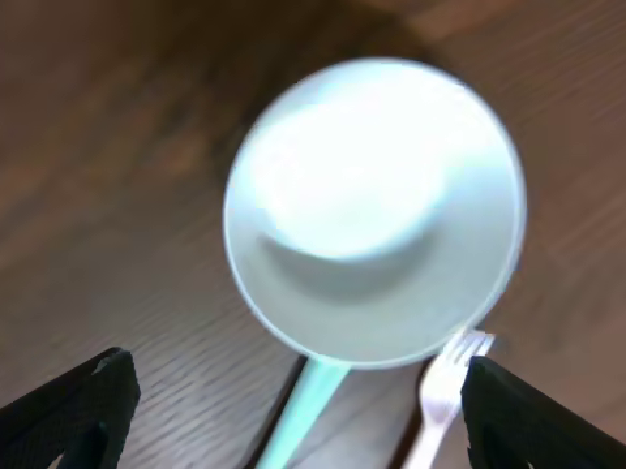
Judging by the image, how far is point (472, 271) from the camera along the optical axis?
192 millimetres

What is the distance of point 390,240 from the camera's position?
0.699ft

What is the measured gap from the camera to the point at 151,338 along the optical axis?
0.201m

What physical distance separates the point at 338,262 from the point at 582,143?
14.3cm

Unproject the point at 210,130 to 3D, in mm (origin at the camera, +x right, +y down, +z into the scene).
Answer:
(-47, -48, 193)

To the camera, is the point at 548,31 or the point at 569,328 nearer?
the point at 548,31

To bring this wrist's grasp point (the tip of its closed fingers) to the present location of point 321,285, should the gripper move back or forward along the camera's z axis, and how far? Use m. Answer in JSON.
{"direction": "forward", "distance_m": 0.113}

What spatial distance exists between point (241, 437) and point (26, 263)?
0.134 meters

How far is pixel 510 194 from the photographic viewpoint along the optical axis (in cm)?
18.5

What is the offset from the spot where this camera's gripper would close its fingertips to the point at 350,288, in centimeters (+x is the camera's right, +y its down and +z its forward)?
(2.3, -0.8, 11.5)

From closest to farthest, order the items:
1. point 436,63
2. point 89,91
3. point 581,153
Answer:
point 89,91
point 436,63
point 581,153

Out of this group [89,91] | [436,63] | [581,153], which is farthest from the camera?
[581,153]

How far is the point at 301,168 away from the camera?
0.657ft

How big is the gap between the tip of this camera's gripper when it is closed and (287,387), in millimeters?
129

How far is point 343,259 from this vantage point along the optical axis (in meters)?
0.211

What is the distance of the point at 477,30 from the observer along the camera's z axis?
0.682ft

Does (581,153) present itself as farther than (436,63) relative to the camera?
Yes

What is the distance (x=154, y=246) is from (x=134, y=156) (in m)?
0.042

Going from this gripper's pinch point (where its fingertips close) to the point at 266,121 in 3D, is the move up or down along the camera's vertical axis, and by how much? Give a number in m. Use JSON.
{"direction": "up", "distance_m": 0.083}

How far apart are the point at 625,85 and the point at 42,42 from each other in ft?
0.932

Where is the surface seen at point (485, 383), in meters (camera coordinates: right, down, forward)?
(0.035, 0.030, 0.086)

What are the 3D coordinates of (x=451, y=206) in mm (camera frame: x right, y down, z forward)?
(66, -13, 205)

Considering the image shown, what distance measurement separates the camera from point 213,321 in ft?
0.671

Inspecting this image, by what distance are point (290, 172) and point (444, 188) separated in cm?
7.5

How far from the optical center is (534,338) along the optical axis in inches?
9.33

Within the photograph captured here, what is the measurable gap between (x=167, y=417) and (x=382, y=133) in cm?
17.5
